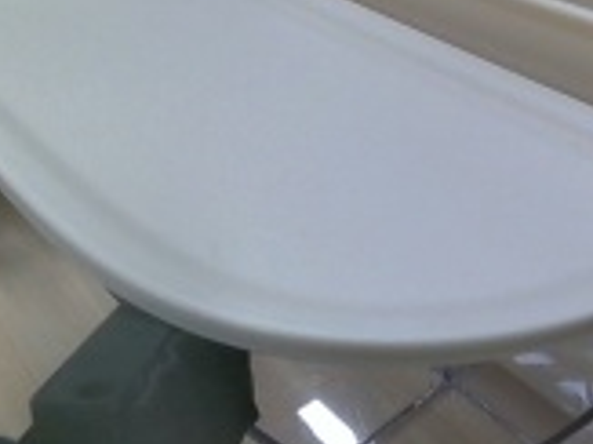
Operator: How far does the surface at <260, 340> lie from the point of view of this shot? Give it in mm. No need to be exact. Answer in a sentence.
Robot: It's about 78 mm away.
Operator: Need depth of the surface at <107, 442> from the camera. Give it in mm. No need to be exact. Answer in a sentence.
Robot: It's roughly 71 mm from the lens.
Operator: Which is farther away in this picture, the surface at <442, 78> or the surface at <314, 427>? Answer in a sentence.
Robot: The surface at <314, 427> is further away.
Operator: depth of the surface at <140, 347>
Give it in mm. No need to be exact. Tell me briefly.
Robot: Estimated at 80 mm.
